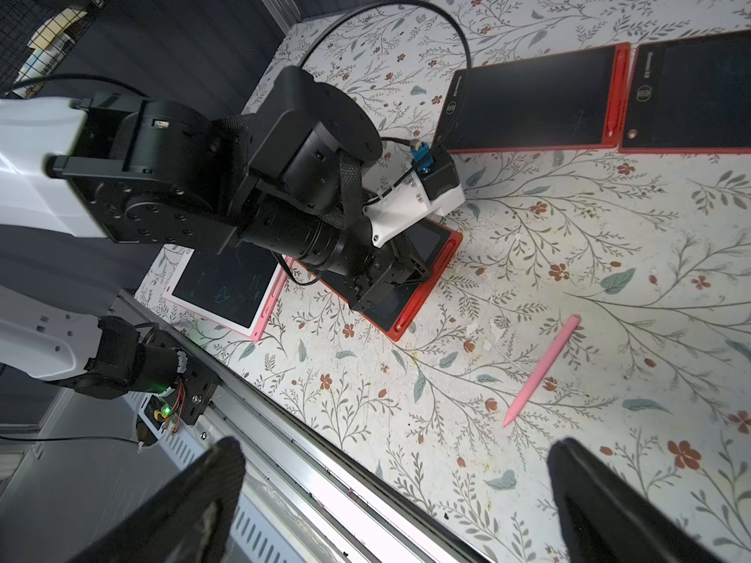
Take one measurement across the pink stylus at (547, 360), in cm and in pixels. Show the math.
Physical span: about 12.0 cm
Endpoints: (503, 427), (577, 315)
Span in the image = sqrt((577 - 503)^2 + (427 - 315)^2) = 134 px
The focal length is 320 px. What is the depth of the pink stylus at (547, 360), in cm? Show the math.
Depth = focal length * physical span / span in the image = 320 * 12.0 / 134 = 28.7 cm
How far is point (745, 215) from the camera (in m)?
0.273
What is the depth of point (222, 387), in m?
0.460
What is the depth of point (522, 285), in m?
0.332
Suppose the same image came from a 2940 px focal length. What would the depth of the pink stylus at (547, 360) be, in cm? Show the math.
Depth = focal length * physical span / span in the image = 2940 * 12.0 / 134 = 263.3 cm
